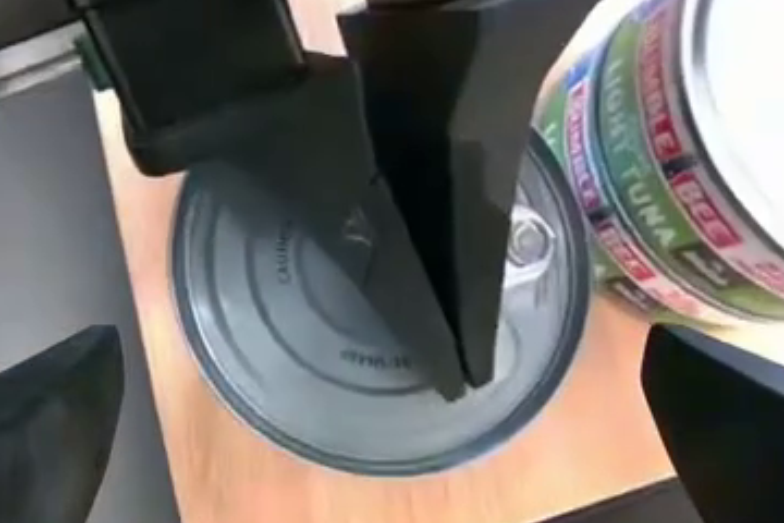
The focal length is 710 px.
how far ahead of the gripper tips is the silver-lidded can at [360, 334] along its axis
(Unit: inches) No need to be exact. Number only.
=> 1
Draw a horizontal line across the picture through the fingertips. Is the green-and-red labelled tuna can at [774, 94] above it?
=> yes
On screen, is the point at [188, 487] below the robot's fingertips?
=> yes
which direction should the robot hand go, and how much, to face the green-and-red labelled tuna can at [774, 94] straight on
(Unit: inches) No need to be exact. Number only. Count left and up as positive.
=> -3, 1
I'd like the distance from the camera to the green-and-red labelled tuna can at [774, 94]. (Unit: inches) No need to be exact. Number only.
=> 5
